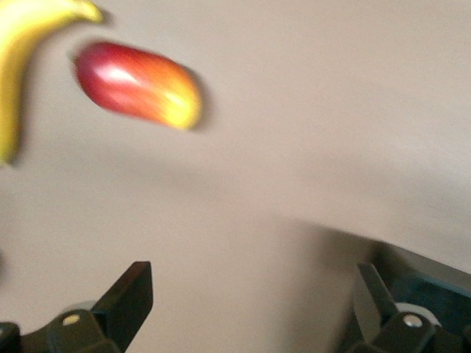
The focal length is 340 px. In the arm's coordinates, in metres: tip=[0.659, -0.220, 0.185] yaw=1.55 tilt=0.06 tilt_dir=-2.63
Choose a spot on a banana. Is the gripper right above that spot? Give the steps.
Banana: pixel (27, 12)
Spot straight below the gripper: (270, 204)
Error right in the image ≈ -0.225 m
Error up in the image ≈ 0.192 m
Image right, in the arm's axes = (cos(yaw), sin(yaw)) = (cos(1.55), sin(1.55)) = (0.021, 1.000)
Image up, in the arm's axes = (-sin(yaw), cos(yaw)) = (-1.000, 0.021)
Move = error right × image right + error up × image up = -0.225 × (0.021, 1.000) + 0.192 × (-1.000, 0.021) = (-0.197, -0.221) m
Target = tip + move = (0.659, -0.220) + (-0.197, -0.221) = (0.462, -0.441) m
Length of the move = √((-0.197)² + (-0.221)²) = 0.296 m
Lined up (within 0.02 m)? 0.296 ≥ 0.02, so no
